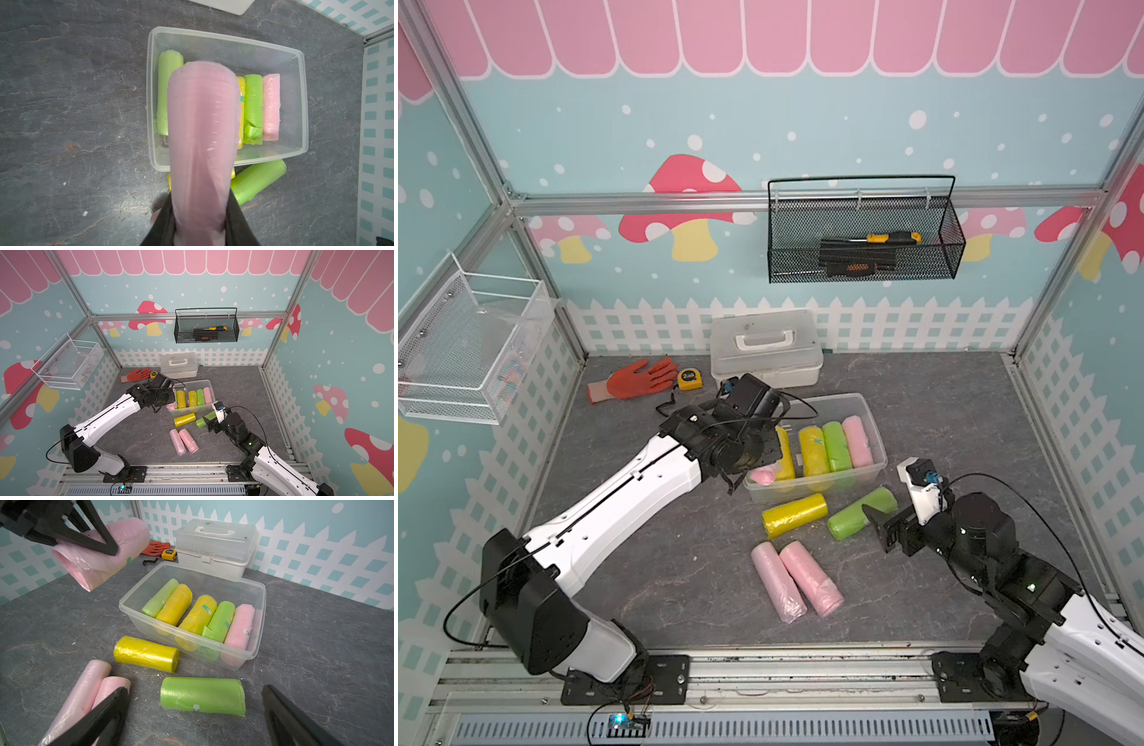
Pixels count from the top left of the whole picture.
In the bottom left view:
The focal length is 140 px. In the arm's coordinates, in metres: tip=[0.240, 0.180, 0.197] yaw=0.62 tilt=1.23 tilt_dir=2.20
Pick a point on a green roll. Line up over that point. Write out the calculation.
Green roll: at (202, 695)
Spot straight below the gripper: (196, 735)
Offset right in the image ≈ 0.011 m
Offset up in the image ≈ 0.044 m
Image right, in the arm's axes = (cos(yaw), sin(yaw)) = (cos(0.62), sin(0.62)) = (0.814, 0.581)
Image up, in the arm's axes = (-sin(yaw), cos(yaw)) = (-0.581, 0.814)
Move = offset right × image right + offset up × image up = 0.011 × (0.814, 0.581) + 0.044 × (-0.581, 0.814) = (-0.017, 0.042) m
New position = tip + move = (0.240, 0.180) + (-0.017, 0.042) = (0.223, 0.222) m
Length of the move = √((-0.017)² + 0.042²) = 0.045 m
Already lined up (within 0.02 m)? 0.045 ≥ 0.02, so no
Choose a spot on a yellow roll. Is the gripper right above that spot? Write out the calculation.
Yellow roll: at (147, 654)
Spot straight below the gripper: (196, 735)
Offset right in the image ≈ -0.097 m
Offset up in the image ≈ 0.111 m
Image right, in the arm's axes = (cos(yaw), sin(yaw)) = (cos(0.62), sin(0.62)) = (0.814, 0.581)
Image up, in the arm's axes = (-sin(yaw), cos(yaw)) = (-0.581, 0.814)
Move = offset right × image right + offset up × image up = -0.097 × (0.814, 0.581) + 0.111 × (-0.581, 0.814) = (-0.143, 0.034) m
New position = tip + move = (0.240, 0.180) + (-0.143, 0.034) = (0.097, 0.214) m
Length of the move = √((-0.143)² + 0.034²) = 0.147 m
Lined up (within 0.02 m)? 0.147 ≥ 0.02, so no
